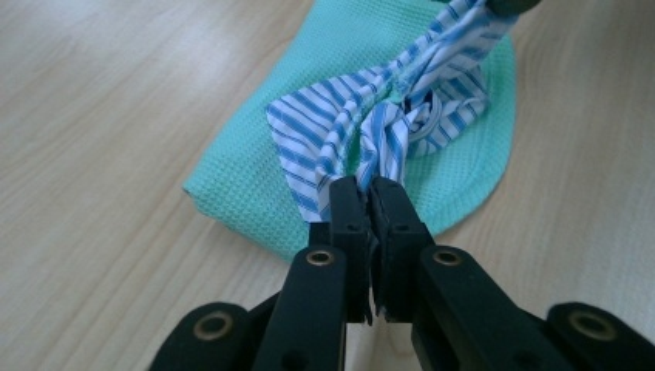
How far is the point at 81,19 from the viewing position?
24.4cm

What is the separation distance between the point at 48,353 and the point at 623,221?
25.0cm

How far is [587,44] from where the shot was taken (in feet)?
0.597

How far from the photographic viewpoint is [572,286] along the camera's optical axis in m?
0.131

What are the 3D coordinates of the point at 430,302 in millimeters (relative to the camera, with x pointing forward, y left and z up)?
(64, -20, -22)

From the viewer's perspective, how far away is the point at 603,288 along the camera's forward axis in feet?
0.423

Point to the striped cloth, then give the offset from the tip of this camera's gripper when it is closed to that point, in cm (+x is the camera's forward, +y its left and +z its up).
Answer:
(371, 129), offset (1.1, -0.6, 2.7)

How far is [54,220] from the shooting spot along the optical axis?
17.1 cm

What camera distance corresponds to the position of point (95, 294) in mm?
152

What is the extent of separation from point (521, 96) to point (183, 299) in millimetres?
192

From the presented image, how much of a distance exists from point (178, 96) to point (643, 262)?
0.787ft

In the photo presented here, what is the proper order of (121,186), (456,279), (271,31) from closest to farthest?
(456,279)
(121,186)
(271,31)

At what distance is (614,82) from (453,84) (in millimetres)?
84

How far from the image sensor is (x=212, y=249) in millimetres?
155

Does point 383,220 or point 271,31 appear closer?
point 383,220

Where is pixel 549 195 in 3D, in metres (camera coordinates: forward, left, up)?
(0.148, -0.099, -0.005)

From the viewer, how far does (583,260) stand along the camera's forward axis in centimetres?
13.4

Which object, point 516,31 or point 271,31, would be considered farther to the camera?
point 271,31
